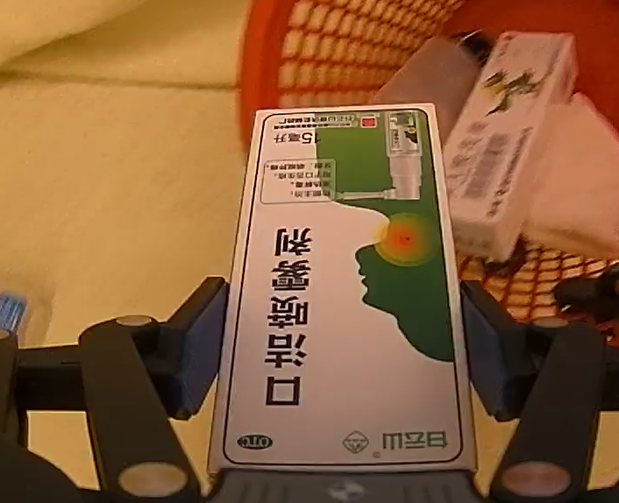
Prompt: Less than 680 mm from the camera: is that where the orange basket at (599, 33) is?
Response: yes

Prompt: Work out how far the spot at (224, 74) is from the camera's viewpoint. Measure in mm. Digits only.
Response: 377

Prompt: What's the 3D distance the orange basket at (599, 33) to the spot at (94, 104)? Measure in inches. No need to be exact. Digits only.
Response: 12

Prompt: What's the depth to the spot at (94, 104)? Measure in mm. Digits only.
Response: 385

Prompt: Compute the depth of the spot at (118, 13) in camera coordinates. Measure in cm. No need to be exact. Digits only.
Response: 33

